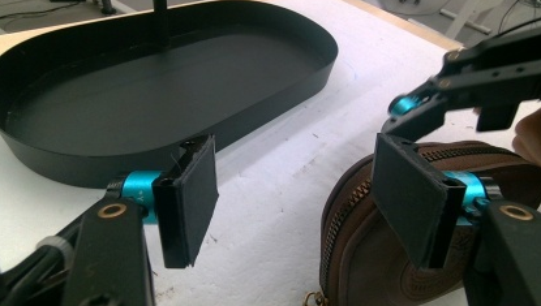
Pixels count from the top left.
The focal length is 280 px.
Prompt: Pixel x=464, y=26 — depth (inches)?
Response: ~104.6 in.

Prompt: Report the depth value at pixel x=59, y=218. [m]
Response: ~0.148 m.

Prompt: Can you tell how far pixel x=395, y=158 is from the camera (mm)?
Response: ~89 mm.

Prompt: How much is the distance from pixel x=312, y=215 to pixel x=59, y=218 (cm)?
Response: ~14.2 cm.

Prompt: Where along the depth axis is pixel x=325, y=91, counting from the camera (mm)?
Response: ~282 mm.

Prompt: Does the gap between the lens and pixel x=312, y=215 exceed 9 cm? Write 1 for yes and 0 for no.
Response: 1

